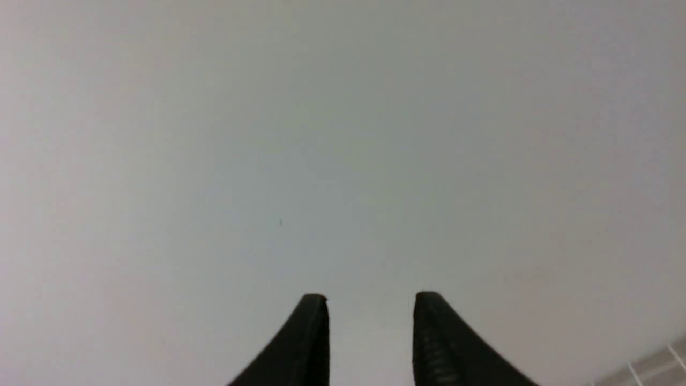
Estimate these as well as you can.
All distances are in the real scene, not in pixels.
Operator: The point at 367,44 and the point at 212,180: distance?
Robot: 16.1 centimetres
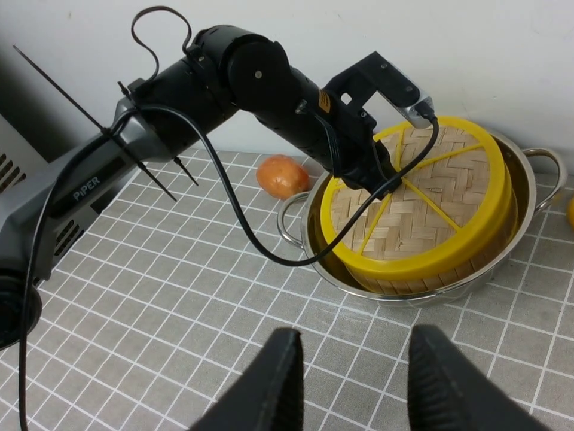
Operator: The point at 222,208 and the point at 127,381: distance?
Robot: 29.4 centimetres
